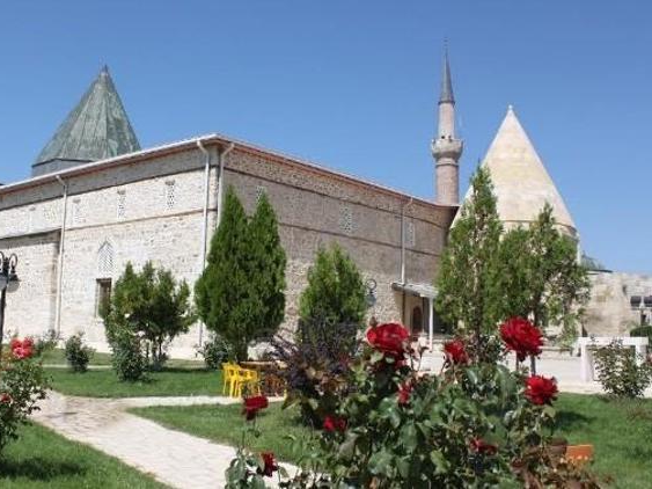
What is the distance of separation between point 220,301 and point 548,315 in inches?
290

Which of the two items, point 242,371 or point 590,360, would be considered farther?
point 590,360

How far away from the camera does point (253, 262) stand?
15.6 m

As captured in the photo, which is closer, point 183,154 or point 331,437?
point 331,437

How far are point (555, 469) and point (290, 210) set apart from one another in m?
19.5

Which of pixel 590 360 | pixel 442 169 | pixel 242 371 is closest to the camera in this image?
pixel 242 371

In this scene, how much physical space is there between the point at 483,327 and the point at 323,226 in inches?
528

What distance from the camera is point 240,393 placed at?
11.5 m

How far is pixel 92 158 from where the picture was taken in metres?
29.8

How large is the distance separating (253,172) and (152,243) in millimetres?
3688

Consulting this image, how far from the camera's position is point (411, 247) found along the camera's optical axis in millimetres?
27471

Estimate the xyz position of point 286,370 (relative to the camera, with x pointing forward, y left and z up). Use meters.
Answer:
(5.61, 0.31, -0.99)

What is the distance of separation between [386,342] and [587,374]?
13.7 meters

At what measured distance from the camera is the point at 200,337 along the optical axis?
19063mm

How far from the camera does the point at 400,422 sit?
2374mm

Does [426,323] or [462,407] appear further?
[426,323]

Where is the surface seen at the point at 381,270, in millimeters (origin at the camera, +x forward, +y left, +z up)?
(25704, -1988, -936)

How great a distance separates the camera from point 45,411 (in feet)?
30.3

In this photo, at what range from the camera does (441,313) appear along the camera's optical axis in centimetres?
1152

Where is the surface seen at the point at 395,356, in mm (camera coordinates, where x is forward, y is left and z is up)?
(2487, -240, -388)

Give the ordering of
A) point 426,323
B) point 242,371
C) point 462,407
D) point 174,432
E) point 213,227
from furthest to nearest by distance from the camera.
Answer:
point 426,323, point 213,227, point 242,371, point 174,432, point 462,407

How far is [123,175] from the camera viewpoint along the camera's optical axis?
22.1m

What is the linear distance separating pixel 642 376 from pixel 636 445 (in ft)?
8.71
